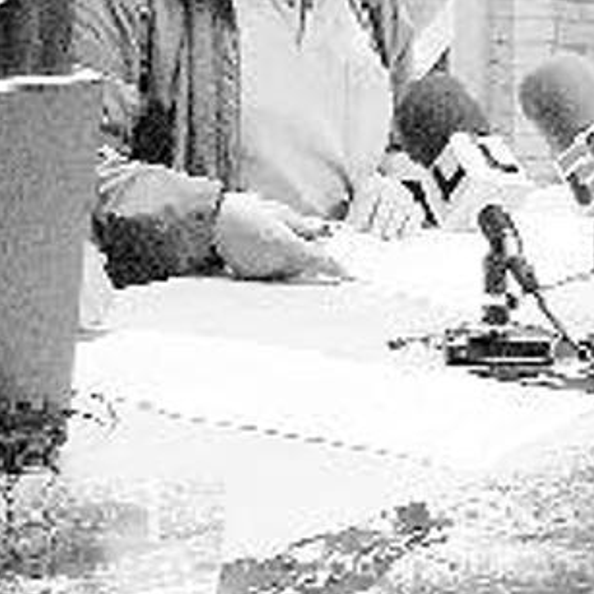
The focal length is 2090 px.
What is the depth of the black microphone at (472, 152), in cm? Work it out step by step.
Edges: (409, 83), (476, 228)
Actual size across the view ≈ 17.1 cm
Size in pixels = √((476 - 409)² + (228 - 83)²) = 160 px
Depth = focal length · actual size / size in pixels = 2090 · 17.1 / 160 = 223.4 cm
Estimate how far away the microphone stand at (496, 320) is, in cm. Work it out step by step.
Edges: (523, 273), (444, 360)
Actual size across the view ≈ 10.7 cm
Size in pixels = √((523 - 444)² + (360 - 273)²) = 118 px
Depth = focal length · actual size / size in pixels = 2090 · 10.7 / 118 = 189.5 cm
